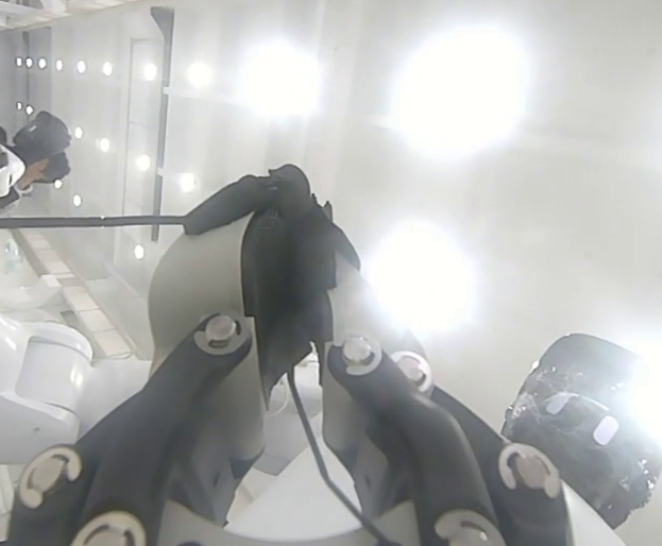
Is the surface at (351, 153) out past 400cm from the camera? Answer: yes
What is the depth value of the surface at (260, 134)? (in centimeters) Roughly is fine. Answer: 550cm
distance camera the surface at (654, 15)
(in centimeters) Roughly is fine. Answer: 334cm
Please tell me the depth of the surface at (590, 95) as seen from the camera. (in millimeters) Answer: 3658mm
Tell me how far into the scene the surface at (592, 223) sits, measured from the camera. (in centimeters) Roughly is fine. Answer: 384cm
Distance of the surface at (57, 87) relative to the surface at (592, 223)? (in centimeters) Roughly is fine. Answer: 742cm
